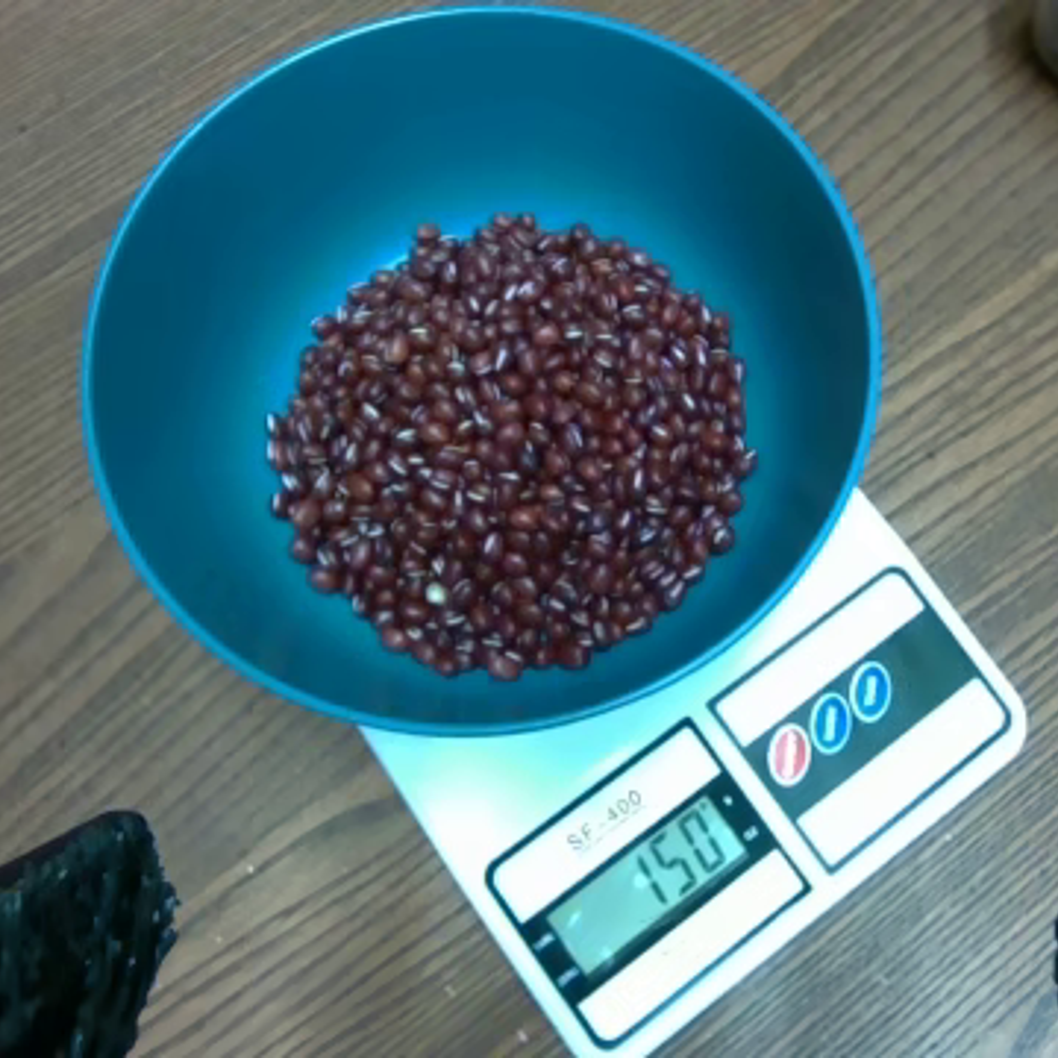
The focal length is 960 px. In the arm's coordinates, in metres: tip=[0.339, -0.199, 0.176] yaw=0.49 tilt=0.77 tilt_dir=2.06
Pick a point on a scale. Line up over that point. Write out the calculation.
Scale: pixel (659, 833)
Where the gripper would land: (624, 853)
Gap right in the picture ≈ 0.009 m
Gap up in the picture ≈ 0.004 m
Picture right, in the arm's axes = (cos(yaw), sin(yaw)) = (cos(0.49), sin(0.49)) = (0.882, 0.471)
Picture up, in the arm's axes = (-sin(yaw), cos(yaw)) = (-0.471, 0.882)
Move = gap right × picture right + gap up × picture up = 0.009 × (0.882, 0.471) + 0.004 × (-0.471, 0.882) = (0.006, 0.008) m
Target = tip + move = (0.339, -0.199) + (0.006, 0.008) = (0.345, -0.191) m
Length of the move = √(0.006² + 0.008²) = 0.010 m
Lined up to begin with (within 0.02 m)? 0.010 < 0.02, so yes
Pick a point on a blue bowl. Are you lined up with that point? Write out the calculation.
Blue bowl: pixel (456, 116)
Where the gripper would land: (624, 853)
Gap right in the picture ≈ -0.045 m
Gap up in the picture ≈ 0.179 m
Picture right, in the arm's axes = (cos(yaw), sin(yaw)) = (cos(0.49), sin(0.49)) = (0.882, 0.471)
Picture up, in the arm's axes = (-sin(yaw), cos(yaw)) = (-0.471, 0.882)
Move = gap right × picture right + gap up × picture up = -0.045 × (0.882, 0.471) + 0.179 × (-0.471, 0.882) = (-0.124, 0.137) m
Target = tip + move = (0.339, -0.199) + (-0.124, 0.137) = (0.215, -0.062) m
Length of the move = √((-0.124)² + 0.137²) = 0.185 m
Lined up (within 0.02 m)? 0.185 ≥ 0.02, so no
